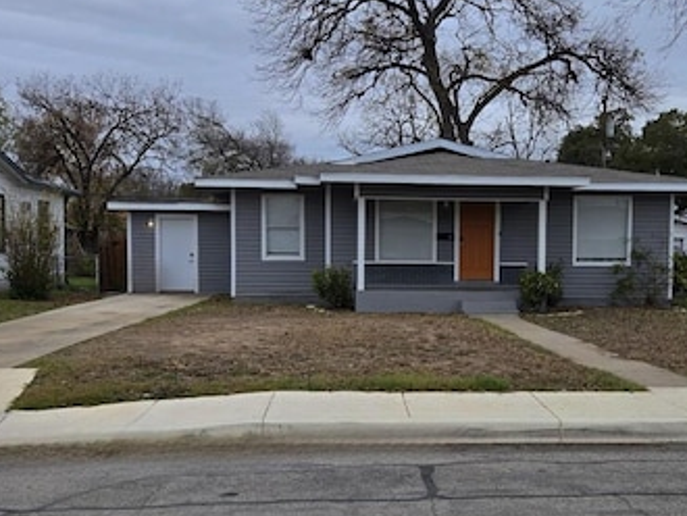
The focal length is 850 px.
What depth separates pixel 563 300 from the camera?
1999cm

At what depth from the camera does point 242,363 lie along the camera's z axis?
11098 millimetres

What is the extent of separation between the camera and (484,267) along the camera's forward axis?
20354 mm

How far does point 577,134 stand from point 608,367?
46.5 meters

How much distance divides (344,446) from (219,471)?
1.19m

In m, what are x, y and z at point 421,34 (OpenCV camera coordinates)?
(3.22, -9.08, 34.60)

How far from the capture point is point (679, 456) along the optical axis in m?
6.68

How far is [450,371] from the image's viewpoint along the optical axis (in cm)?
1022

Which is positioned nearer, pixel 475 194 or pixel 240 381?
pixel 240 381

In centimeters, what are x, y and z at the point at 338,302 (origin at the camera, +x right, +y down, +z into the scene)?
(-8, 103, 1959)

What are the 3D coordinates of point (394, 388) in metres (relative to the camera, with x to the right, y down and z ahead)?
(0.56, 1.41, 9.19)

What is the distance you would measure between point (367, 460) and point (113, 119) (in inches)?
1507

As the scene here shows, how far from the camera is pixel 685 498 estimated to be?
5.42 m

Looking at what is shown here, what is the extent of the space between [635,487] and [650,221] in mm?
15749

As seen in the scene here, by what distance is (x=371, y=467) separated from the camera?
6487 mm

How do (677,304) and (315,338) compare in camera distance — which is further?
(677,304)

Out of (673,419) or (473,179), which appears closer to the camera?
(673,419)

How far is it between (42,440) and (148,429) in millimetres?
854

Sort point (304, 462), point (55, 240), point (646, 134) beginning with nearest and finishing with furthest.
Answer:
point (304, 462) < point (55, 240) < point (646, 134)

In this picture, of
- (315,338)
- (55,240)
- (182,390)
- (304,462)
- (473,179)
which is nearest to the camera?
(304,462)

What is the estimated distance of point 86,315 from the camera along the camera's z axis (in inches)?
731

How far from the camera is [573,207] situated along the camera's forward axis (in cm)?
2022

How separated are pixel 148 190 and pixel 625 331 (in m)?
38.5
